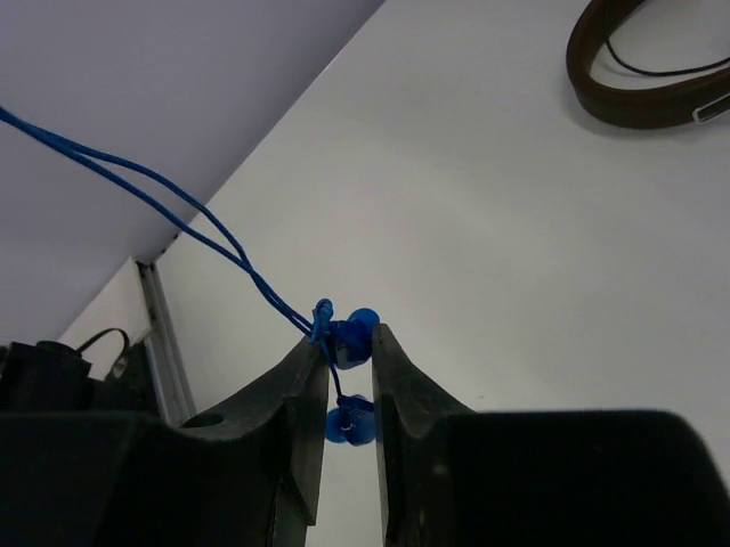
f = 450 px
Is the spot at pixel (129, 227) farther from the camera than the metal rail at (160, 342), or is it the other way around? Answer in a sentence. Of the spot at pixel (129, 227) and the metal rail at (160, 342), the one farther from the camera is the spot at pixel (129, 227).
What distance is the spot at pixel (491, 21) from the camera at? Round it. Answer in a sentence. The spot at pixel (491, 21) appears at a camera distance of 45 cm.
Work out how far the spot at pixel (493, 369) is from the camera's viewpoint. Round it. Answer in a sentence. The camera is separated from the spot at pixel (493, 369) by 29 cm.
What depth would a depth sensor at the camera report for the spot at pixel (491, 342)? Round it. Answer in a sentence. The depth of the spot at pixel (491, 342) is 30 cm.
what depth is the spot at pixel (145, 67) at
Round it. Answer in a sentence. Relative to the camera, the spot at pixel (145, 67) sits at a depth of 57 cm.
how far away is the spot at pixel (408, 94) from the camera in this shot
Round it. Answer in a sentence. Along the camera's viewing axis, the spot at pixel (408, 94) is 47 cm out.
